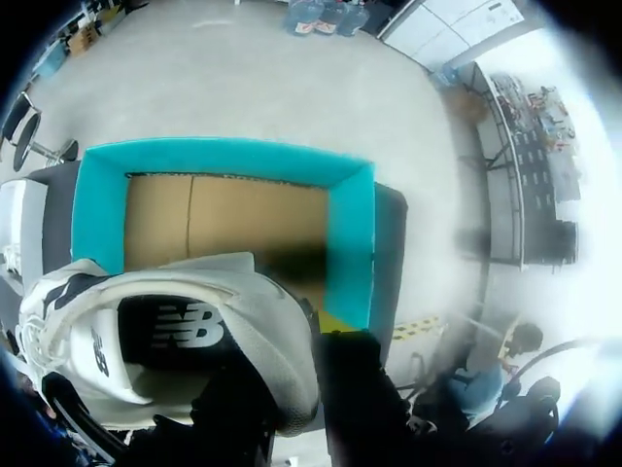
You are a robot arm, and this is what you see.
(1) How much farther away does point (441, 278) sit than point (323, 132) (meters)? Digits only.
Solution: 0.34
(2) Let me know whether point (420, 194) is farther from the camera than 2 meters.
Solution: nope
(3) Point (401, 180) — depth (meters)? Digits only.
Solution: 1.41
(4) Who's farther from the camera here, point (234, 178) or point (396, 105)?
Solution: point (396, 105)
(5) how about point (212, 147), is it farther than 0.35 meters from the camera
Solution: nope
